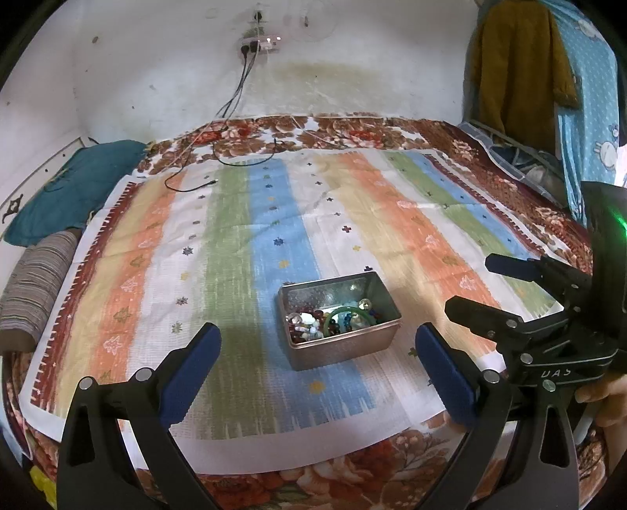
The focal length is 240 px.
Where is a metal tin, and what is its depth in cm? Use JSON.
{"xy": [329, 293], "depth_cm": 34.6}
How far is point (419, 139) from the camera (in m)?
0.96
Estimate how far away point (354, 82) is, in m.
0.91
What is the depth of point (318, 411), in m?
0.24
